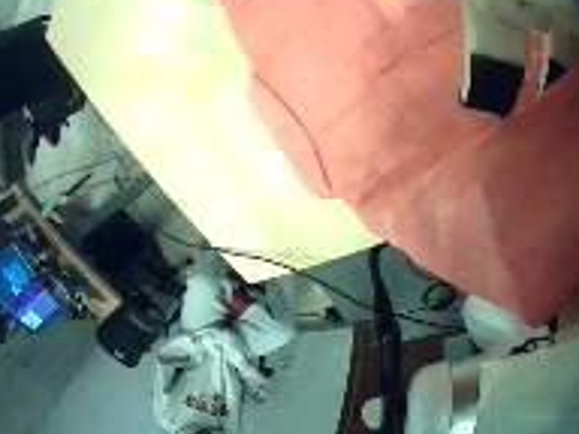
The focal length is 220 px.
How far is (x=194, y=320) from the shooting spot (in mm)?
950

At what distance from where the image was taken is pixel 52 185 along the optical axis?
156.8cm

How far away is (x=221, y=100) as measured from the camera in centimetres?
28.3

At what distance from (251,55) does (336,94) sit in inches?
4.39

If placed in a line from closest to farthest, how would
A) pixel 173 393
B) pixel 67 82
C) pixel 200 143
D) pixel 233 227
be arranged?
pixel 200 143
pixel 233 227
pixel 67 82
pixel 173 393

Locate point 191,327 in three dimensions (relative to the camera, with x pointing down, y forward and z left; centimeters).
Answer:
(53.8, 94.6, 45.1)

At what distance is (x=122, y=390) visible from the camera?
116.7cm

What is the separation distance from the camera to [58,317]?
3.903ft

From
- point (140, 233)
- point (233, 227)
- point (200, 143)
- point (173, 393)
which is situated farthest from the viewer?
point (140, 233)

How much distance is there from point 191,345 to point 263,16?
1.193m

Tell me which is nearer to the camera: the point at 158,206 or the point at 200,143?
the point at 200,143

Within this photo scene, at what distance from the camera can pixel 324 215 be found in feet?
1.173

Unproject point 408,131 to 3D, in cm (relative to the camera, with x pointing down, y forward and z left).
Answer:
(-8.1, 20.2, -11.8)

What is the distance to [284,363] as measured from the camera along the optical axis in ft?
5.543

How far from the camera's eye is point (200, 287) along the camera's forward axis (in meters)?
0.979

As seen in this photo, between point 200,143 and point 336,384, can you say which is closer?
point 200,143

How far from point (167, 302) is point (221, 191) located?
6.800 feet

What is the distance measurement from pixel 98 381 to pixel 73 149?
2053 millimetres

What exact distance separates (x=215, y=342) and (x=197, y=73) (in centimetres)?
104.5

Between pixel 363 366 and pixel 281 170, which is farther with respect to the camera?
pixel 363 366

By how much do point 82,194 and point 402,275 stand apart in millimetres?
2473

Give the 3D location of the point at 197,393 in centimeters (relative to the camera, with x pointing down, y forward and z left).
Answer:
(81.2, 80.0, 37.8)

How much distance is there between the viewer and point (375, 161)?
227 mm
